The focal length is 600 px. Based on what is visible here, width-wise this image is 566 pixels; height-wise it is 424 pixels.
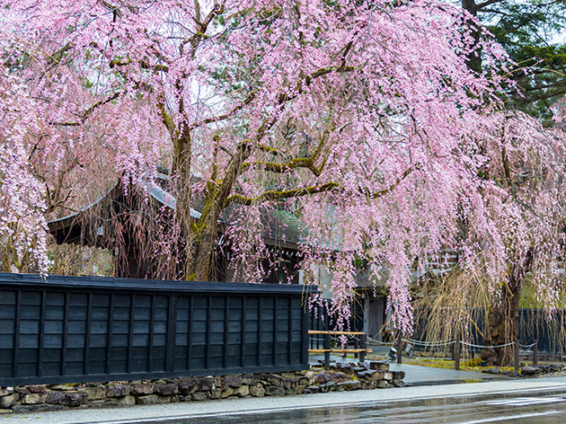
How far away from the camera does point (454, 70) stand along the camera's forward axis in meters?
10.6

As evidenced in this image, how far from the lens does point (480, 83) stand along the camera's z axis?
38.6 ft

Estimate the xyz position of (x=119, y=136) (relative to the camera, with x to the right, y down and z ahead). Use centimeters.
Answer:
(-268, -123, 984)

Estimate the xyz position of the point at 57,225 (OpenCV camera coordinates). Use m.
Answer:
(-5.81, 0.36, 15.41)

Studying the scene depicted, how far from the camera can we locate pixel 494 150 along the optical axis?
52.7 feet

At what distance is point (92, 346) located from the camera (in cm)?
869

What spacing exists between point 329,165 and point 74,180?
550cm

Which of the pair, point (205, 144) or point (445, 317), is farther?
point (445, 317)

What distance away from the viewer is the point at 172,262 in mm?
13312

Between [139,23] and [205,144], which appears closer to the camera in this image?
[139,23]

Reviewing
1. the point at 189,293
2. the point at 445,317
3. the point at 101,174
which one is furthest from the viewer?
the point at 445,317

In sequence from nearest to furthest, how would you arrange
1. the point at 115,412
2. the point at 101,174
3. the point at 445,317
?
the point at 115,412, the point at 101,174, the point at 445,317

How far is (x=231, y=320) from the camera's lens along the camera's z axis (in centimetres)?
1013

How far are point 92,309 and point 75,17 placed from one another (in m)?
4.53

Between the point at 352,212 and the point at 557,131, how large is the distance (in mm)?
8427

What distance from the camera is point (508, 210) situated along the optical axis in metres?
13.5

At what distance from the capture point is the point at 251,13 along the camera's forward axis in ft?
35.7

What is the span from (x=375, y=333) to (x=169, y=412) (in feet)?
73.3

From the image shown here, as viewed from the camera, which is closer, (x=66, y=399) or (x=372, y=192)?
(x=66, y=399)

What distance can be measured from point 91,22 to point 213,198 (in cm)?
370

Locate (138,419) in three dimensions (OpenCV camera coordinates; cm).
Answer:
(-180, 259, 747)

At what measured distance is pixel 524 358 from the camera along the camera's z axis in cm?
2022

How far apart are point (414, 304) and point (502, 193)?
17.2 ft
